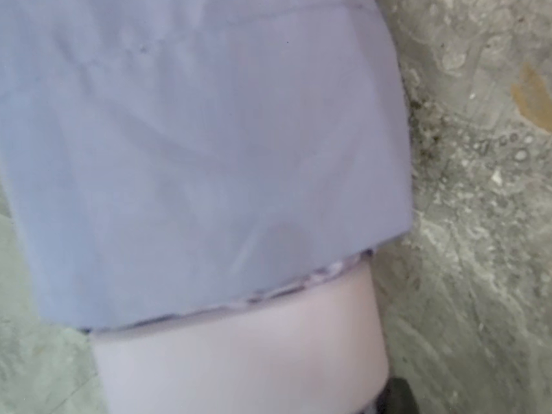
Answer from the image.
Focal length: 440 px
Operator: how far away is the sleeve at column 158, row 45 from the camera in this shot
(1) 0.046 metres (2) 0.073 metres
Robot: 2
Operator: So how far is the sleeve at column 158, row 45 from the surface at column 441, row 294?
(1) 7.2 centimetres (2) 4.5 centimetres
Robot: 1
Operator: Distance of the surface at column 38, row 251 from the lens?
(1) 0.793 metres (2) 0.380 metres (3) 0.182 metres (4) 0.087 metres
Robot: 4
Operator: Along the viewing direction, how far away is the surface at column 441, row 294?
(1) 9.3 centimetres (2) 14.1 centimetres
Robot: 1
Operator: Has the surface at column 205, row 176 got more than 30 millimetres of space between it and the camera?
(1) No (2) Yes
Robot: 2
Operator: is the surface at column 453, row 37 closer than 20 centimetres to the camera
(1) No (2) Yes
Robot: 2
